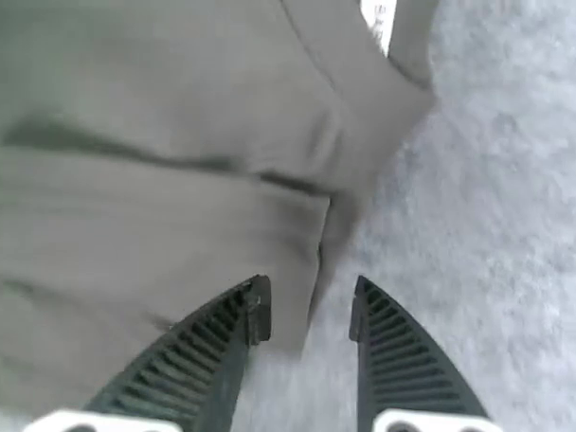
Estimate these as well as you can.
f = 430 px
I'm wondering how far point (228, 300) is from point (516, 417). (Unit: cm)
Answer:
15.4cm.
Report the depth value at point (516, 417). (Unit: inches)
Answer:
7.4in.
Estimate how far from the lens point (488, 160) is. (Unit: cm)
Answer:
16.5cm.
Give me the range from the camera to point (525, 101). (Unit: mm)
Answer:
163mm.
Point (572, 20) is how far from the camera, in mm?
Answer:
159mm.
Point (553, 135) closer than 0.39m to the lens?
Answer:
Yes.
